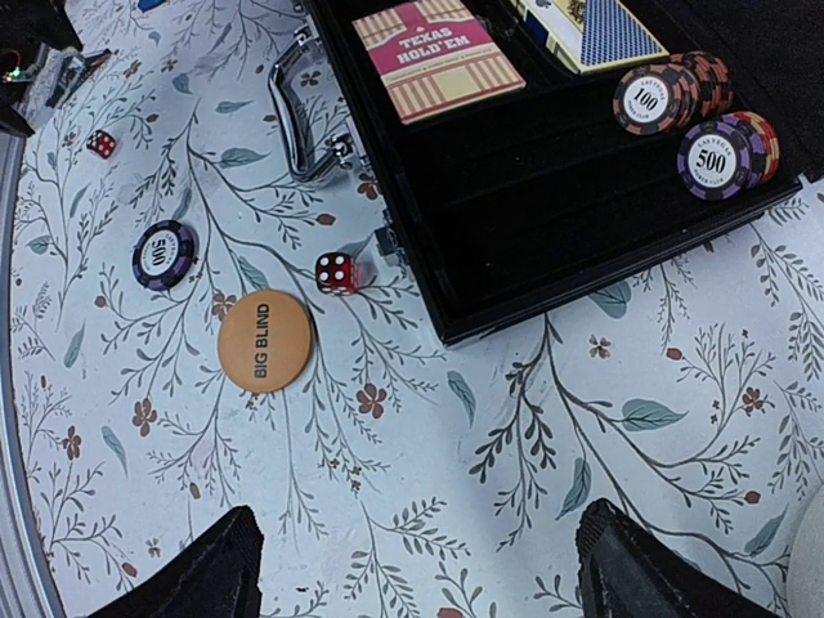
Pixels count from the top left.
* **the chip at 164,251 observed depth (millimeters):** 210
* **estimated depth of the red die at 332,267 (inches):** 7
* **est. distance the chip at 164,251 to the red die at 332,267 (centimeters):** 10
